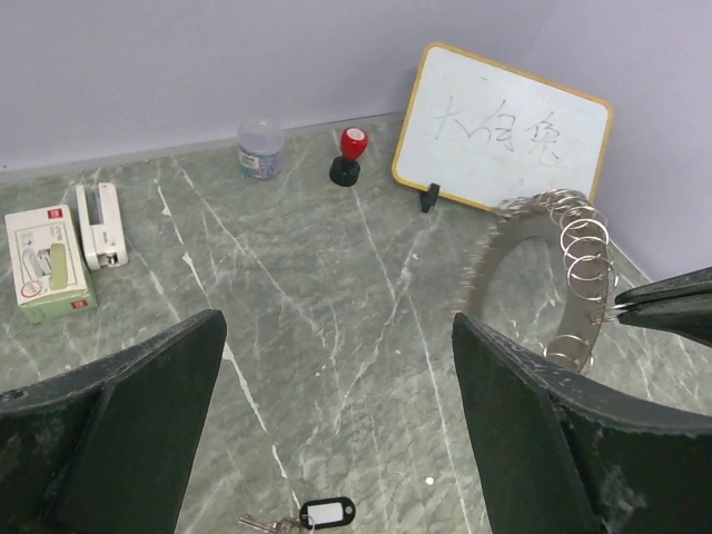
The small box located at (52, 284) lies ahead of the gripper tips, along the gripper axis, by 15.3 cm.
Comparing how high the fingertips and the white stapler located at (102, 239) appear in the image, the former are lower.
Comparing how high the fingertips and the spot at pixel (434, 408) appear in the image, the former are higher.
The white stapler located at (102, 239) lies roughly 38.6 cm from the fingertips.
